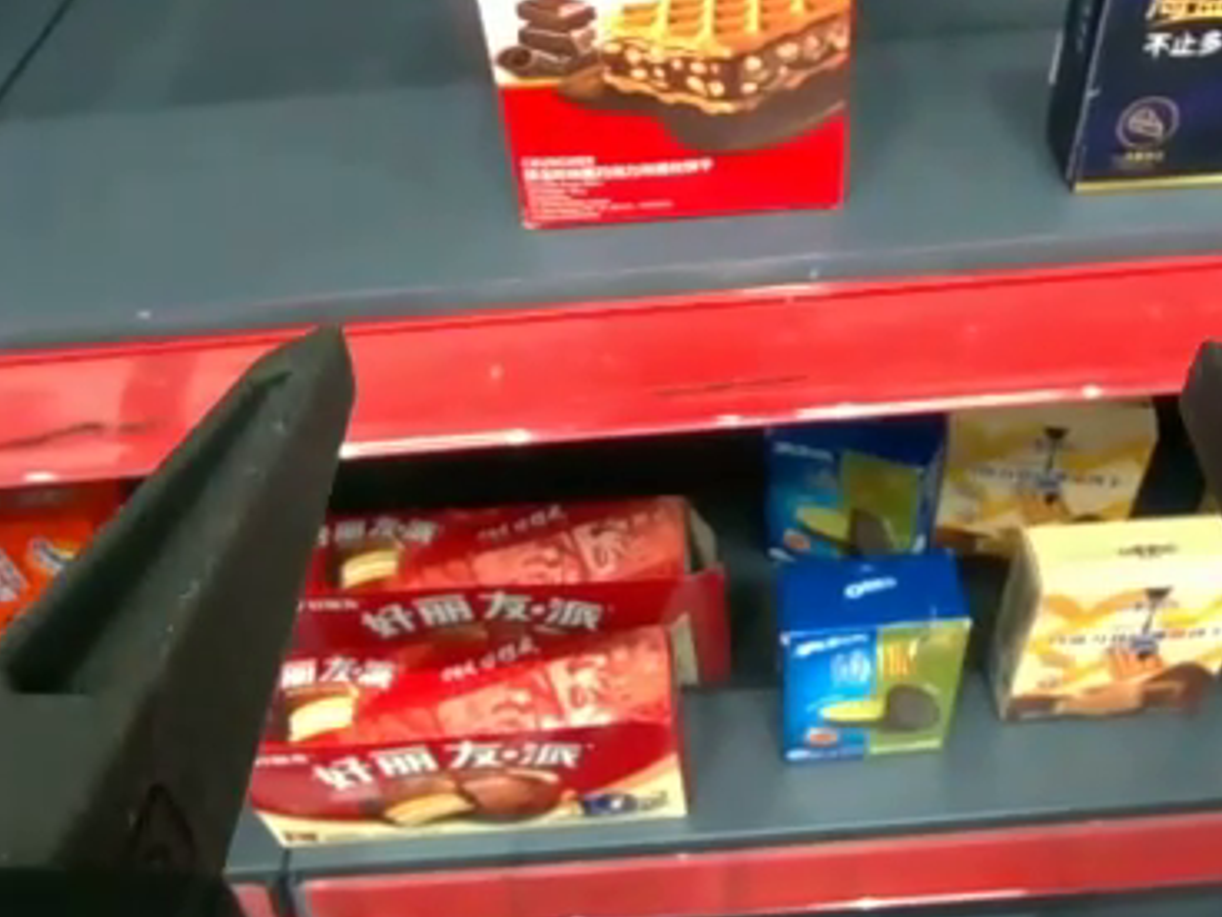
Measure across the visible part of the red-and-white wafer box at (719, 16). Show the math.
Actual span ≈ 8.9 cm
Edges: (483, 16), (855, 16)
Span in pixels = 855 - 483 = 372 px
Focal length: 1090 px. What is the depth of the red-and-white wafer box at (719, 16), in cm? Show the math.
Depth = focal length × actual span / span in pixels = 1090 × 8.9 / 372 = 26.1 cm
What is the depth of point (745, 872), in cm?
56.6
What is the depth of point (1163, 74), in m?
0.283
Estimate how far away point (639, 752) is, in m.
0.507
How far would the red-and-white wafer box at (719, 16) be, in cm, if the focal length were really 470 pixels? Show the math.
Depth = focal length × actual span / span in pixels = 470 × 8.9 / 372 = 11.2 cm
